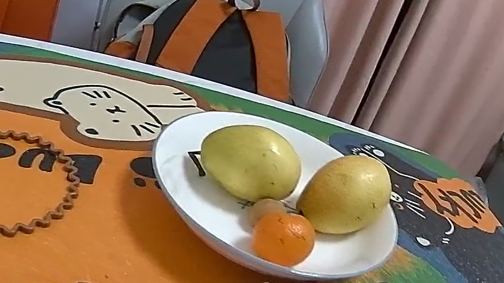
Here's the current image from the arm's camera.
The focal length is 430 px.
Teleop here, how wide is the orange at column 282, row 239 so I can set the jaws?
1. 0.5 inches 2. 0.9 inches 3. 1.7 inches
3.
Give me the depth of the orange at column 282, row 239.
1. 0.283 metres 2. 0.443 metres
1.
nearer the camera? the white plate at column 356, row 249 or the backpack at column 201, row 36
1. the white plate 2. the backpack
1.
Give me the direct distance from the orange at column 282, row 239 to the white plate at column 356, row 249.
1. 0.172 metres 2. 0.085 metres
2.
